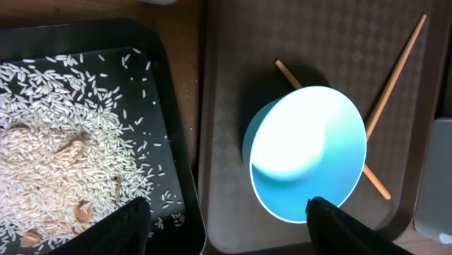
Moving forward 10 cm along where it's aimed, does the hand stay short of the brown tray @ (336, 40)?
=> yes
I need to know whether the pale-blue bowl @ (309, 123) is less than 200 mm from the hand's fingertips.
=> yes
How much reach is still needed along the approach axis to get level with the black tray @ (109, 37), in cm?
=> 10.4 cm
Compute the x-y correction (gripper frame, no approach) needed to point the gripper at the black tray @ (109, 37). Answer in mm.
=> left: 84 mm / up: 58 mm
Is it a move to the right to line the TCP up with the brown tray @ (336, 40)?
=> yes
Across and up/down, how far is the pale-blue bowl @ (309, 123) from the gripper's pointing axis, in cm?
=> right: 8.4 cm / down: 2.7 cm
